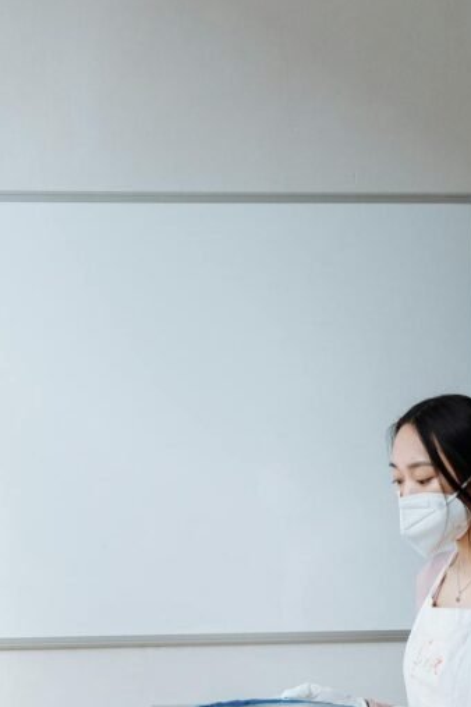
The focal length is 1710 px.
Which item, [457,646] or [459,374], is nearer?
[457,646]

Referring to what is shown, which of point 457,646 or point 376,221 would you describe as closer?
point 457,646

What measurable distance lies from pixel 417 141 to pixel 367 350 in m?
0.41

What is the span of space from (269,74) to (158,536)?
88 cm

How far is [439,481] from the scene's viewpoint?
9.12ft

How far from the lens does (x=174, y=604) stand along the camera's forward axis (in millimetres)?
3058

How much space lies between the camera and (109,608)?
303 cm

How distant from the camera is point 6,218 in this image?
3084 millimetres

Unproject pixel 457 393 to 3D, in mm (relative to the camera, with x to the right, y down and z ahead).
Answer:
(406, 74, 3140)

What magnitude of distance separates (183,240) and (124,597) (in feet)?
2.15

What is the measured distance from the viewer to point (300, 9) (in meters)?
3.24

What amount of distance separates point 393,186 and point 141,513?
775mm

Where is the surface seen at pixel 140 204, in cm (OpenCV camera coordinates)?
(-17, -27, 313)

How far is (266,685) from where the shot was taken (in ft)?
10.1

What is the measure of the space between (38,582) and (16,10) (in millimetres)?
1032

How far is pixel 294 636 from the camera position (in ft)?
10.1

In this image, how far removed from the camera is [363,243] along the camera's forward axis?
3199mm

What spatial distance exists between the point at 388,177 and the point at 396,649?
2.87ft

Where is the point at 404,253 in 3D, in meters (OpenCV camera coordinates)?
(0.31, -0.19, 3.21)

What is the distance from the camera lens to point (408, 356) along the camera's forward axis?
320 cm
